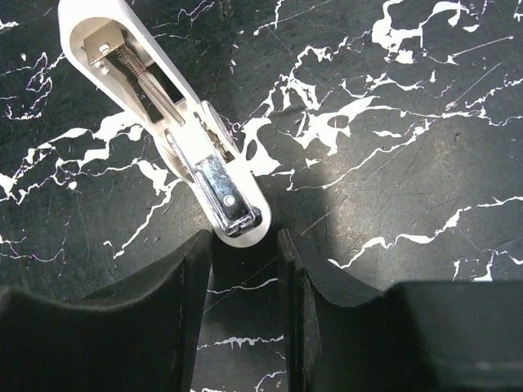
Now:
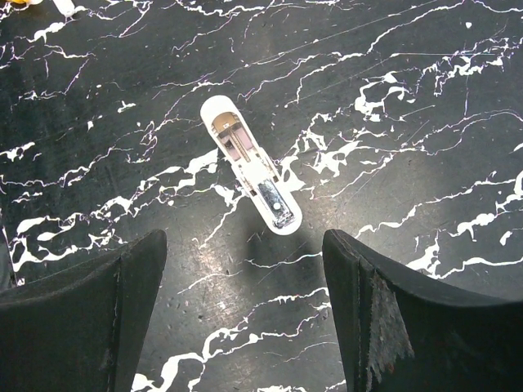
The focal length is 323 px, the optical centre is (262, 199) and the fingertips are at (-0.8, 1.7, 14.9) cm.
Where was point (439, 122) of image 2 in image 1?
[516, 68]
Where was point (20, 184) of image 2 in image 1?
out of view
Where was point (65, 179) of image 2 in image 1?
out of view
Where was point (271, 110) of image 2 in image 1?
[232, 39]
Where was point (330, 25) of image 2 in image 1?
out of view
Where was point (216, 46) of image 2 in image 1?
out of view
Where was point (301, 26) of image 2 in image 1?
out of view
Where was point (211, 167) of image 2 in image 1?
[133, 130]
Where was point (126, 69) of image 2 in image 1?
out of view
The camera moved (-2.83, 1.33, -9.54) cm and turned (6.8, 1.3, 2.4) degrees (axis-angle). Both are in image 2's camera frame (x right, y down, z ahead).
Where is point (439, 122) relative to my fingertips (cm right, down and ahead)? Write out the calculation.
In image 1: (516, 68)
Lens distortion: small
With the camera's turn undone = (516, 68) rotated by (-6.8, -1.3, -2.4) degrees = (490, 103)
Shift in x = 490 - 439 = 51 px
Pixels from centre = 490 - 262 = 228 px
Depth = (focal length · move right - pixels from centre · move ahead) / shift = (323 · (-2.83) - 228 · (-9.54)) / 51 = (-914.09 - (-2175.12)) / 51 = 1261.03 / 51 = 24.7 cm
Right of the camera ≈ 13.7 cm
Down from the camera ≈ -5.9 cm
Offset = (right, down, depth) - fingertips = (13.7, -5.9, 24.7) - (-0.8, 1.7, 14.9) = (14.5, -7.6, 9.8) cm
If I closed now, would that point be between the fingertips? no
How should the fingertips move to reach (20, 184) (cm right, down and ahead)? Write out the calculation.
In image 1: out of view, so can't triangulate
Depth ≈ 27.1 cm
Right of the camera ≈ -20.6 cm
Down from the camera ≈ -1.3 cm
Offset = (right, down, depth) - fingertips = (-20.6, -1.3, 27.1) - (-0.8, 1.7, 14.9) = (-19.8, -3.0, 12.2) cm
If I closed now, would that point be between the fingertips? no
